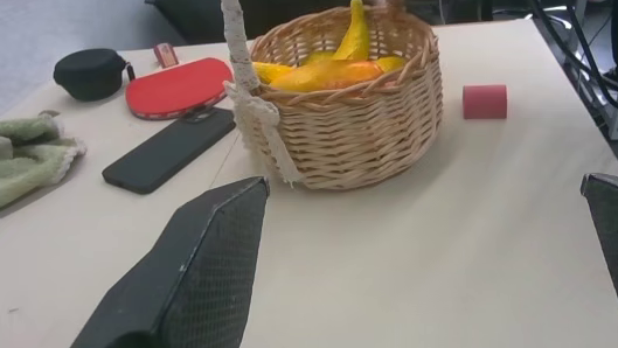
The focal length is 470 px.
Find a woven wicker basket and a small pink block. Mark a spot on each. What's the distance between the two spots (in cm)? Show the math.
Woven wicker basket: at (354, 137), depth ≈ 39.3 cm
Small pink block: at (484, 102), depth ≈ 50.4 cm
Gap in the image plane ≈ 14.3 cm
Depth gap = 50.4 − 39.3 = 11.1 cm
Straight-line distance = √(gap in the image plane² + depth gap²) = √(14.3² + 11.1²) = 18.1 cm
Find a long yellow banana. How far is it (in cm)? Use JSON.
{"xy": [354, 47], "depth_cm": 46.2}
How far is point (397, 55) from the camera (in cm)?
49.4
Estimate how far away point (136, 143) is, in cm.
58.7
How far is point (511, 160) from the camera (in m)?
0.455
